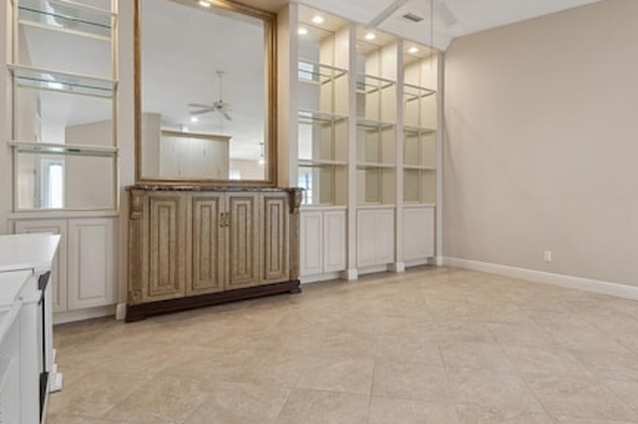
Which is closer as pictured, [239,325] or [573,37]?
[239,325]

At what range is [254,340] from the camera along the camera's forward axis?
3000mm

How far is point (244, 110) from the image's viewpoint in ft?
14.4

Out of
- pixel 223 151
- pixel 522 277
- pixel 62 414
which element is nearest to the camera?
pixel 62 414

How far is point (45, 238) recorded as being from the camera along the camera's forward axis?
88.4 inches

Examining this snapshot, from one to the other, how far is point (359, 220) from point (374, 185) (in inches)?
28.2

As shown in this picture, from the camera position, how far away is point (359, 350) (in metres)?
2.80

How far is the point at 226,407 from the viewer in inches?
81.9

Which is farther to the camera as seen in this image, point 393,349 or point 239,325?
point 239,325

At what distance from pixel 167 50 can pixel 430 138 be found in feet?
12.6

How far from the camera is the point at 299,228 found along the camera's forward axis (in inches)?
178

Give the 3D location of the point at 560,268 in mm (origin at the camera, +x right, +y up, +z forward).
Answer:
(2892, -665, 4789)

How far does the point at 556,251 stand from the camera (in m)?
4.82

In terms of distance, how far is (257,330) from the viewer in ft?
10.6

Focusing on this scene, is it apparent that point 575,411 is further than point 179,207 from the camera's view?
No

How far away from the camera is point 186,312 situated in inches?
147

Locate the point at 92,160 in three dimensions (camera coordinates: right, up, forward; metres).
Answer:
(-1.94, 0.45, 3.52)

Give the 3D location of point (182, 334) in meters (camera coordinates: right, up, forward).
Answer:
(-1.04, -0.93, 3.14)

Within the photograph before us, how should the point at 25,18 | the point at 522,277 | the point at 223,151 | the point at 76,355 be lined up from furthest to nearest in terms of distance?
the point at 522,277, the point at 223,151, the point at 25,18, the point at 76,355

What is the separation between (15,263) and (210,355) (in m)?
1.51

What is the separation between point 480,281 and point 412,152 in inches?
84.5

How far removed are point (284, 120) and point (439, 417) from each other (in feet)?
11.0

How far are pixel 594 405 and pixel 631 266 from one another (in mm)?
2919
